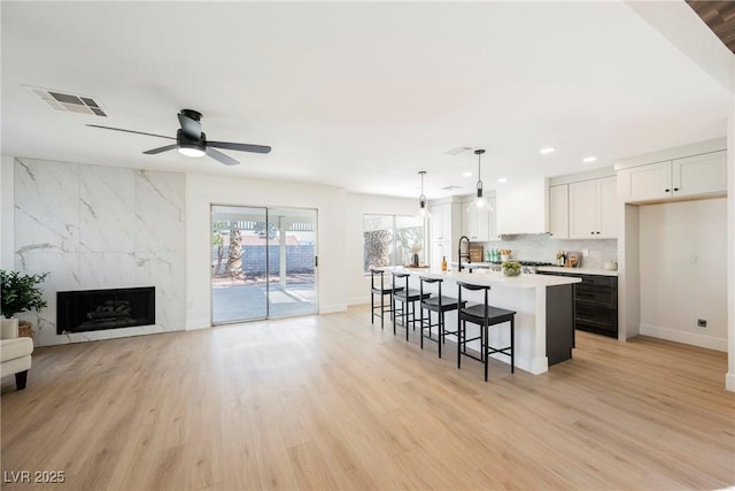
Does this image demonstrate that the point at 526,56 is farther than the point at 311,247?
No

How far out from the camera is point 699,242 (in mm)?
3957

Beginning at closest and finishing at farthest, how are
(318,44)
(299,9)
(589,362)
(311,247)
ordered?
(299,9) → (318,44) → (589,362) → (311,247)

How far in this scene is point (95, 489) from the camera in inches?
67.9

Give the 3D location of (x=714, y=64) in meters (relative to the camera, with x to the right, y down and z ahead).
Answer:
(2.50, -1.30, 2.17)

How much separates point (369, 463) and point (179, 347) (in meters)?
3.40

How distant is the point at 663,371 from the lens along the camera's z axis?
125 inches

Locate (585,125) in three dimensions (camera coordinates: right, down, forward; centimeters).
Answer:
(219, -120, 303)

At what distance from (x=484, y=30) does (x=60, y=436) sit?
12.8 ft

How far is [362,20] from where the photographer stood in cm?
159

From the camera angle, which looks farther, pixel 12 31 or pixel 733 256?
pixel 733 256

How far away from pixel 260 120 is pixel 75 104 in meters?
1.48

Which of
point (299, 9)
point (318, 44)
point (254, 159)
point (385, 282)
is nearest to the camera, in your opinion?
point (299, 9)

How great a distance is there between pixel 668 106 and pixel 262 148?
3593mm

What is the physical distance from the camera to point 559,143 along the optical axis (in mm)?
3545

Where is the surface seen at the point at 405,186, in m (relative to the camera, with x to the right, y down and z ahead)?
(0.78, -1.18, 6.10)

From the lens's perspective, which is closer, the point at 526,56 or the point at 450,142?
the point at 526,56

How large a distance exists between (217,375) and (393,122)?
10.5 ft

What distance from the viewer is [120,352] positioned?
13.0 ft

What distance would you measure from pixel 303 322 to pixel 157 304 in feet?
7.64

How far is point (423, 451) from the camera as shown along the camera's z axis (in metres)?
2.01

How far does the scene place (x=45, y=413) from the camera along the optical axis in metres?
2.51

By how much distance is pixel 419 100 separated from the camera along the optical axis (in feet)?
8.14
